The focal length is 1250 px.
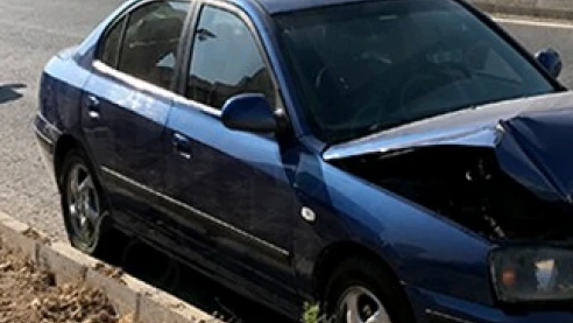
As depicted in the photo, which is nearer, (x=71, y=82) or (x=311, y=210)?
(x=311, y=210)

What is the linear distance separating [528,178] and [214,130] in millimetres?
1674

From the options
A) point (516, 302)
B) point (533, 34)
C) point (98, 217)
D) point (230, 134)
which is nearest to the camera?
point (516, 302)

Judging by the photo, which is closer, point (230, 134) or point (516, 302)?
point (516, 302)

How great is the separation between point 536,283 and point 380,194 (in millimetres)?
656

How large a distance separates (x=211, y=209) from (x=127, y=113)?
906mm

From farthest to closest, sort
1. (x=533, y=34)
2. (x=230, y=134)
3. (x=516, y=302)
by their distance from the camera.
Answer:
(x=533, y=34) > (x=230, y=134) > (x=516, y=302)

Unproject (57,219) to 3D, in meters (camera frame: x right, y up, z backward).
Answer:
(-1.41, -0.36, -7.71)

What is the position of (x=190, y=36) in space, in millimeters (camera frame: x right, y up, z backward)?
(-452, 586, -5859)

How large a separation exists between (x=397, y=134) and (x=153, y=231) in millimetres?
1731

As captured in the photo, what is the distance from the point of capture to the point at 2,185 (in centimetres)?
869

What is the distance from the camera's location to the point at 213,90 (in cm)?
557

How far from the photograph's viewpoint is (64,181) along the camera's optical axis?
6.94m

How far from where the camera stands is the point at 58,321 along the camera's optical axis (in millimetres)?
5396

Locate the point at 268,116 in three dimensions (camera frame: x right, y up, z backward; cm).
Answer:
(-7, 18, -493)

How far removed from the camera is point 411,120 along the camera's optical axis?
5010 millimetres

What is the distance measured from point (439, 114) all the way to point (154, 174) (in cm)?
150

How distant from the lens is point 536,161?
13.7 feet

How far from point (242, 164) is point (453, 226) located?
1202mm

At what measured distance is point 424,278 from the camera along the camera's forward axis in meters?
4.19

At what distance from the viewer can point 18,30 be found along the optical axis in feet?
60.0

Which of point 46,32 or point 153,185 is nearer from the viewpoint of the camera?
point 153,185

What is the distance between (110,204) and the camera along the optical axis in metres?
6.37
